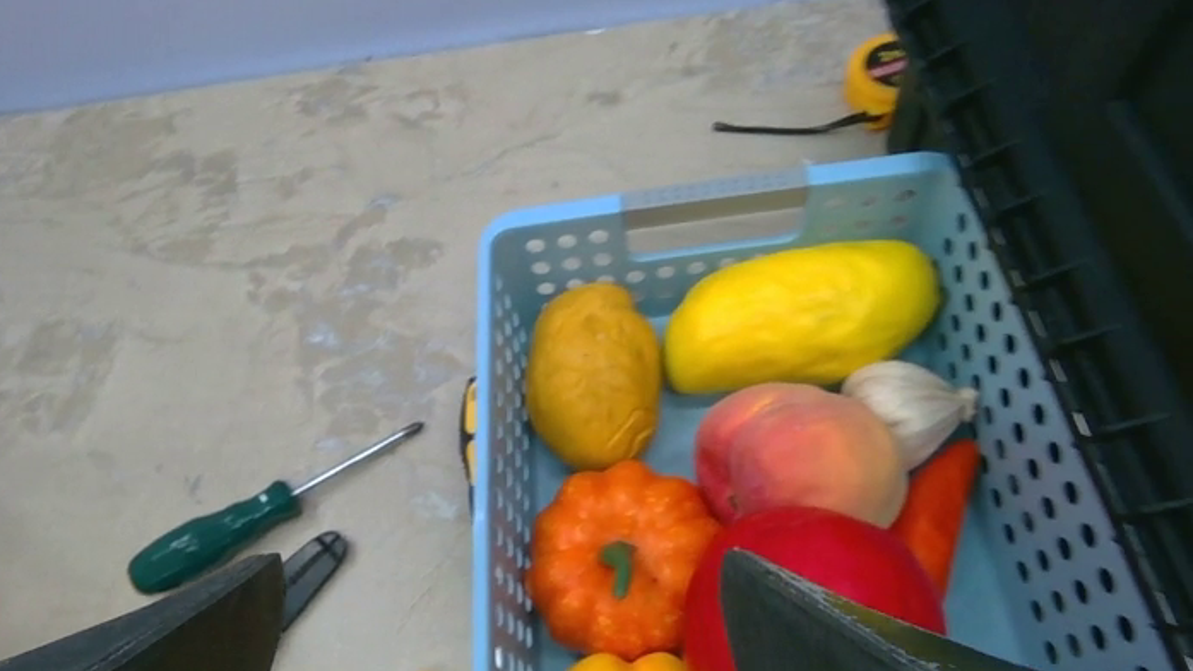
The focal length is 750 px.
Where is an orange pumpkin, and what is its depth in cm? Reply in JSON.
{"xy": [629, 526], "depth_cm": 28.9}
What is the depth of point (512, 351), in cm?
34.5
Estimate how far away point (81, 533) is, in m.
0.404
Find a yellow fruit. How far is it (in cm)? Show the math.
Pixel: (810, 312)
Edge pixels: (666, 332), (936, 302)
Apparent size = √((936 - 666)² + (332 - 302)²) = 272 px
True size ≈ 11.5 cm
Depth = focal length · true size / apparent size = 750 · 11.5 / 272 = 31.7 cm
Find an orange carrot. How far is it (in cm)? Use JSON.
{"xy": [930, 521], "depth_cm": 28.6}
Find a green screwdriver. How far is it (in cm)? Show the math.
Pixel: (204, 540)
Edge pixels: (132, 582), (418, 421)
Apparent size = √((418 - 132)² + (582 - 421)²) = 328 px
True size ≈ 15.8 cm
Depth = focal length · true size / apparent size = 750 · 15.8 / 328 = 36.1 cm
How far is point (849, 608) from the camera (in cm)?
10.4
